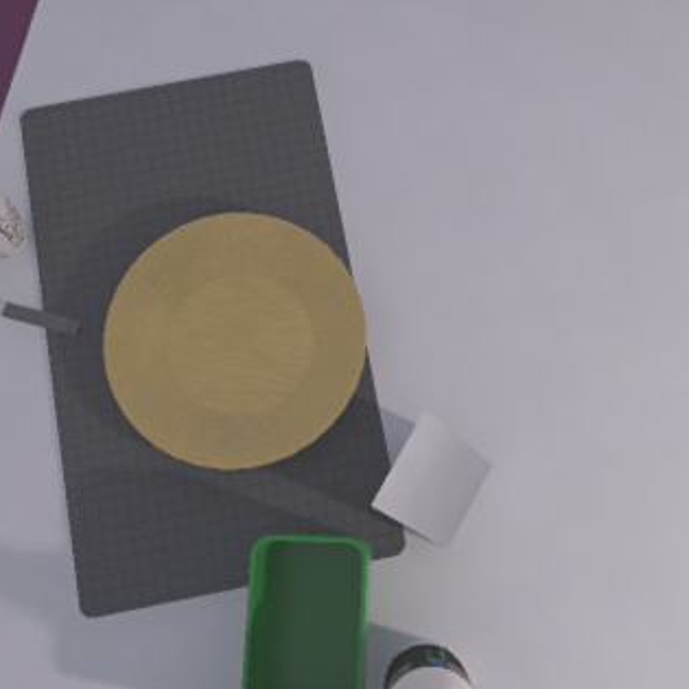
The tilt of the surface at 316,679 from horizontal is 0 degrees.
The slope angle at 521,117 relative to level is 0 degrees.
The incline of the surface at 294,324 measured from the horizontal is 0 degrees.
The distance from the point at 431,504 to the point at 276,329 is 0.184 m.
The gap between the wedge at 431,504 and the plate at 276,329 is 0.055 m.
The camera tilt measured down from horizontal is 76 degrees.
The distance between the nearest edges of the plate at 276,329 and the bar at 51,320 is 0.034 m.
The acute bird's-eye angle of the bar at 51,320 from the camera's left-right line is 16 degrees.
